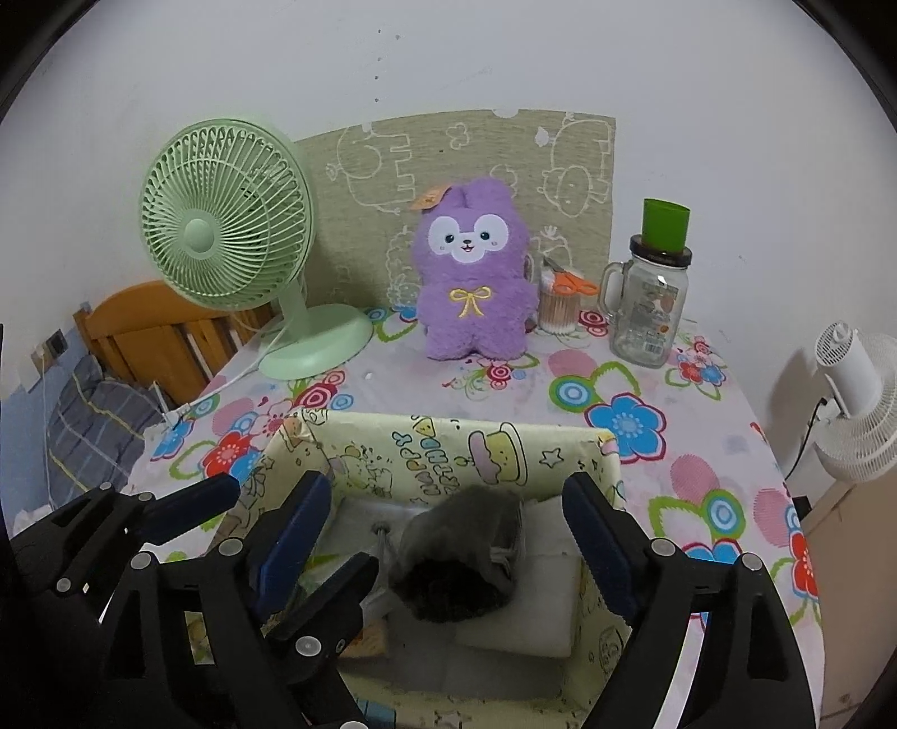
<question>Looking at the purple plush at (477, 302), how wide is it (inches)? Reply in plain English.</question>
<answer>Just about 4.6in.</answer>
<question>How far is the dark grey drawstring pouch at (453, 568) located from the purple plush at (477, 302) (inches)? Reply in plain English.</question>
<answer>Roughly 11.0in.</answer>
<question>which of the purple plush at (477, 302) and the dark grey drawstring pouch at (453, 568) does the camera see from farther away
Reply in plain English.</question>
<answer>The purple plush is the farther one.</answer>
